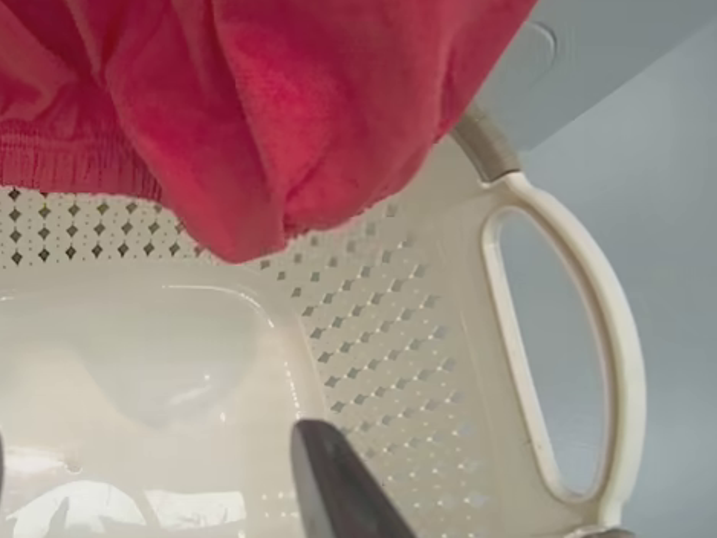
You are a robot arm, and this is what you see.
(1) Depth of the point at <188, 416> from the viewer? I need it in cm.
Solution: 26.1 cm.
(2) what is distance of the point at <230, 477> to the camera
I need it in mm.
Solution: 255 mm.
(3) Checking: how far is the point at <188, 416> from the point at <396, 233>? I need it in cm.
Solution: 9.7 cm.
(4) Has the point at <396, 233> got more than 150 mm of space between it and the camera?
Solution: Yep.
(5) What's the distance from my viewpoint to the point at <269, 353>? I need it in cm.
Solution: 27.1 cm.
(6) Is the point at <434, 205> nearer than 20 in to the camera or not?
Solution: Yep.
